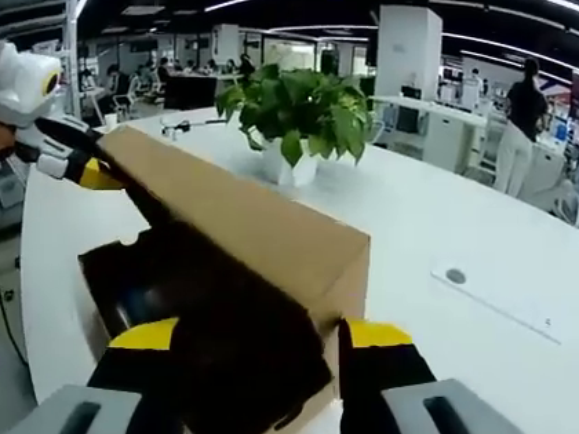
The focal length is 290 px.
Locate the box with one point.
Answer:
(106, 283)

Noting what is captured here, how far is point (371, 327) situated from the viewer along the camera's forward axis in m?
0.100

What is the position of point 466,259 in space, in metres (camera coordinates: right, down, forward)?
(0.345, 0.088, 0.486)

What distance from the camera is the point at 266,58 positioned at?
5681 mm

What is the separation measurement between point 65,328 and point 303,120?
22.82 inches

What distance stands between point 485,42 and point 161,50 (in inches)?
284.46

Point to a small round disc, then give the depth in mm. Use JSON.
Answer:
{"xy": [454, 276], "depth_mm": 445}

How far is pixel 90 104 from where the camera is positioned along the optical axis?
13.477ft

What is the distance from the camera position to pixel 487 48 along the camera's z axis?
4463 mm

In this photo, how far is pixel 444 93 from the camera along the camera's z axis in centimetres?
462.2

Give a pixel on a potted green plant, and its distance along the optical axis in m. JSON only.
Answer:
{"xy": [299, 110], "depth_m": 0.583}

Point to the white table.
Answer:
(534, 365)

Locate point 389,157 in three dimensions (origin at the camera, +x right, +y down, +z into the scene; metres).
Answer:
(0.364, -0.207, 0.992)

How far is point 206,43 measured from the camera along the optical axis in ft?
18.390

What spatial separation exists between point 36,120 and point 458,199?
91.4 cm

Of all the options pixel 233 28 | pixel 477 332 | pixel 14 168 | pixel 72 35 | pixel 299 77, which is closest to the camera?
pixel 477 332

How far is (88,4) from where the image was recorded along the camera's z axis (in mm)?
3547

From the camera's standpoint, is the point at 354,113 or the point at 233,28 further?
the point at 233,28

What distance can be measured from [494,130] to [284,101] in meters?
2.659

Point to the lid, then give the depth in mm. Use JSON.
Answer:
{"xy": [244, 221], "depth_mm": 142}

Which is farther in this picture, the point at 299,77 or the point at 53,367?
the point at 299,77

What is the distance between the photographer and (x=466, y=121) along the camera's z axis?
2.399 meters
